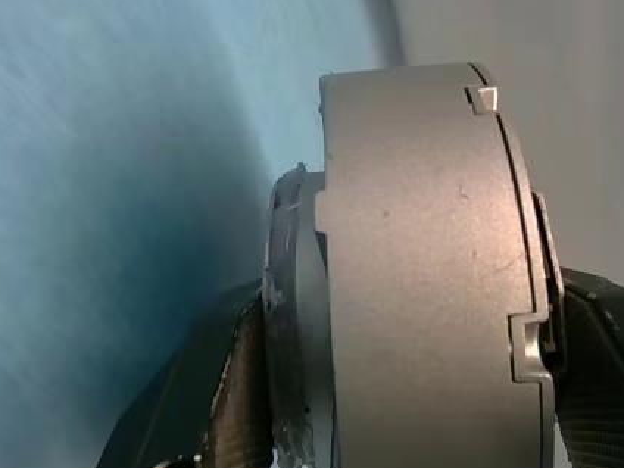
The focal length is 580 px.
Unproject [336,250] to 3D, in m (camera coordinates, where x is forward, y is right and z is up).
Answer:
(0.078, 0.003, -0.002)

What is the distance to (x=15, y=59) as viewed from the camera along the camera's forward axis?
115mm

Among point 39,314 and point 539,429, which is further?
point 39,314

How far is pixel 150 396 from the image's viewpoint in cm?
7.3

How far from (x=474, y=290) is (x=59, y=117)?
0.306 feet

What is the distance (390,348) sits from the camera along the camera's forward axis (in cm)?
7.5

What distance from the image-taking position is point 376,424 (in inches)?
3.06

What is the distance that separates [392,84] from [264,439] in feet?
0.20

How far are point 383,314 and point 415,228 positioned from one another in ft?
0.04

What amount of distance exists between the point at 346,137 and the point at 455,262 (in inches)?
1.04

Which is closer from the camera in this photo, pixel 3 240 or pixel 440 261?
pixel 440 261

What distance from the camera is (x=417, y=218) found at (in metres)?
0.08

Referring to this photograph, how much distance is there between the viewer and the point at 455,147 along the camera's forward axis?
8.6 cm

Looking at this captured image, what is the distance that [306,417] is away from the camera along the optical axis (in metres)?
0.09

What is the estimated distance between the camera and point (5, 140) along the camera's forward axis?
0.11 metres

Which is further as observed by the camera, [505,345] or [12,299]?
[12,299]

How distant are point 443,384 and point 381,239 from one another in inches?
0.82

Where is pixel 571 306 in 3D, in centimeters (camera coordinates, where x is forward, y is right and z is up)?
(8.2, 3.8, -1.1)

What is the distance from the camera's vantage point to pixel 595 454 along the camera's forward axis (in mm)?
77

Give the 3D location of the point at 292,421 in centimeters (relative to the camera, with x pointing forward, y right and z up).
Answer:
(9.1, -0.3, -2.9)
